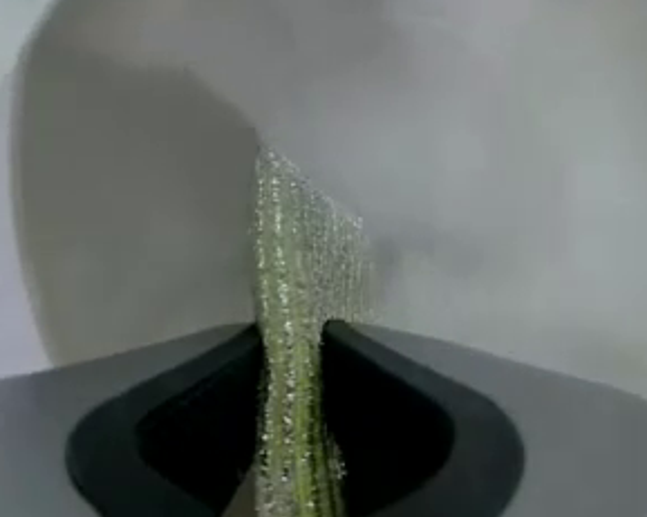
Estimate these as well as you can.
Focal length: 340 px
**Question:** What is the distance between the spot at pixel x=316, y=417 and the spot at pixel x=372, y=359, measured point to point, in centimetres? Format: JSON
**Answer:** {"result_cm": 2.8}

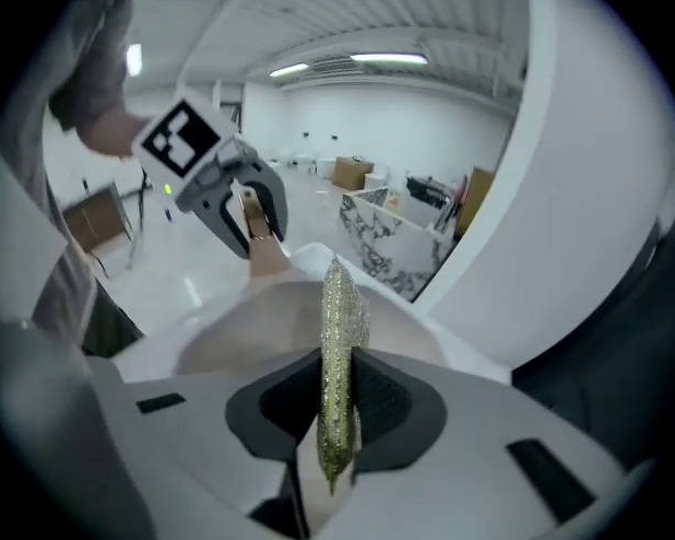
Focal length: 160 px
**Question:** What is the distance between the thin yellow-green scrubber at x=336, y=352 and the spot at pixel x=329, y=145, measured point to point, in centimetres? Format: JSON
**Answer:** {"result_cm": 529.5}

